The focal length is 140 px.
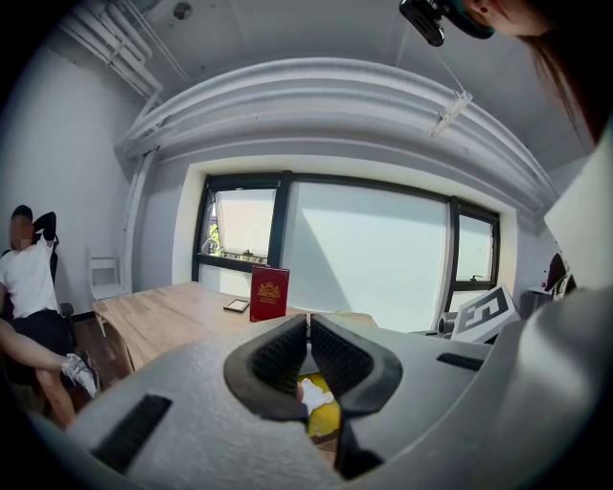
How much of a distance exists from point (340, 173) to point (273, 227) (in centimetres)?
73.6

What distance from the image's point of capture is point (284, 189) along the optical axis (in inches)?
47.37

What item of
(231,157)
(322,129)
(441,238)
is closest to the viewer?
(322,129)

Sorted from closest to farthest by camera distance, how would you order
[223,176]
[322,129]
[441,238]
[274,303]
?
[274,303] → [322,129] → [441,238] → [223,176]

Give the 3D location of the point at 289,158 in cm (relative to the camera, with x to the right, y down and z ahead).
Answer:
(-12.3, -64.7, 98.5)

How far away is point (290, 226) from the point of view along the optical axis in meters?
1.27

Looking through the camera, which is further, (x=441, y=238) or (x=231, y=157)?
(x=441, y=238)

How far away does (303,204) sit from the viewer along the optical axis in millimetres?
1262

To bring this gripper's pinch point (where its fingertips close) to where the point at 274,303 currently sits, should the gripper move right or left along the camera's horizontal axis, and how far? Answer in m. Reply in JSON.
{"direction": "left", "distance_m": 0.152}

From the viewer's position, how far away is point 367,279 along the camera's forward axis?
1.18 m

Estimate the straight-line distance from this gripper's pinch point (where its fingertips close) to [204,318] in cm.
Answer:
71.5

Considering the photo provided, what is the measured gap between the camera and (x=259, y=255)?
147.2cm

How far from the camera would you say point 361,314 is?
0.81 m

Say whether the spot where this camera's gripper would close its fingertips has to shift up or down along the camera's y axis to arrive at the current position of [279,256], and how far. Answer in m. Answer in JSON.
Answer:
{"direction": "down", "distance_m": 0.051}

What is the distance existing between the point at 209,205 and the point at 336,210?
1.33 meters

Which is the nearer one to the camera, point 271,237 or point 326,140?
point 326,140

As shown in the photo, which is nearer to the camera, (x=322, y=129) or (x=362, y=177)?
(x=322, y=129)

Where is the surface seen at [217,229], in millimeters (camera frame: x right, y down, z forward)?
(-1017, -177, 1512)

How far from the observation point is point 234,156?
99.7cm

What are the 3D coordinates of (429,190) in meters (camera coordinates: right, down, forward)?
(1.163, -0.507, 1.073)

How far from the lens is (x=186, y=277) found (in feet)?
3.91

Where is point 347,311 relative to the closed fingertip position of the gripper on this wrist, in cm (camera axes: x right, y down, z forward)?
(35.5, 54.2, 107.7)

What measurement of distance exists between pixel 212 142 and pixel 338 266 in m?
1.63

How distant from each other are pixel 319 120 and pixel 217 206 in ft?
4.35

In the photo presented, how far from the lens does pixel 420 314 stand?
1.10 metres

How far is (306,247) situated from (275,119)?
103.6 centimetres

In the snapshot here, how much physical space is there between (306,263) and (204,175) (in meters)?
1.41
